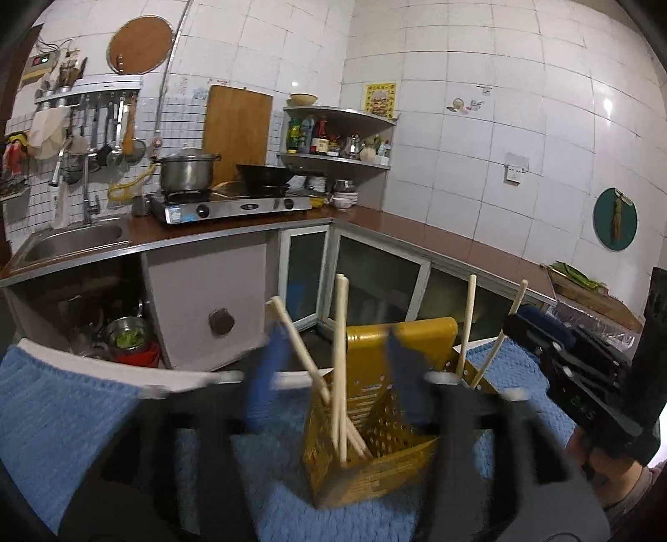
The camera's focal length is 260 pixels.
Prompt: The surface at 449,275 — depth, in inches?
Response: Roughly 38.1 inches.

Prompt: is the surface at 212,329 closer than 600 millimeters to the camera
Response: No

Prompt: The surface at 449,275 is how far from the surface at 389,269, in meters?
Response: Roughly 0.287 meters.

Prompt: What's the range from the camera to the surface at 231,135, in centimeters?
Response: Close to 125.2 centimeters.

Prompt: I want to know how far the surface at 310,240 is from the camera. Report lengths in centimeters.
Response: I'd say 125.2 centimeters.

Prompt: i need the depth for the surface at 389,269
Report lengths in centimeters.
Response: I'd estimate 115.8 centimeters.

